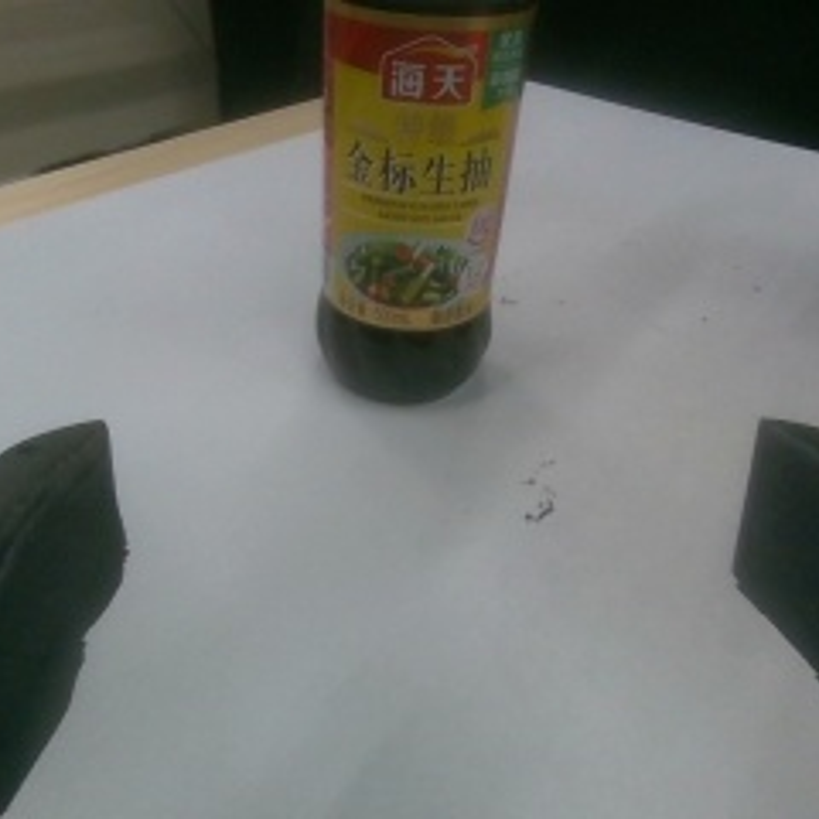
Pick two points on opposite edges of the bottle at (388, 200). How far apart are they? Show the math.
Real span ≈ 5.6 cm
Endpoints: (324, 199), (502, 203)
Apparent span = √((502 − 324)² + (203 − 199)²) = 178 px
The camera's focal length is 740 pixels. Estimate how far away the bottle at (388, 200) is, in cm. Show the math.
Depth = focal length × real span ÷ apparent span = 740 × 5.6 ÷ 178 = 23.3 cm
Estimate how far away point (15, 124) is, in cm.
149.8
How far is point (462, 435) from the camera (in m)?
0.264
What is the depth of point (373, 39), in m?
0.196
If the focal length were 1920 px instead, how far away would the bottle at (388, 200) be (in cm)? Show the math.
Depth = focal length × real span ÷ apparent span = 1920 × 5.6 ÷ 178 = 60.4 cm
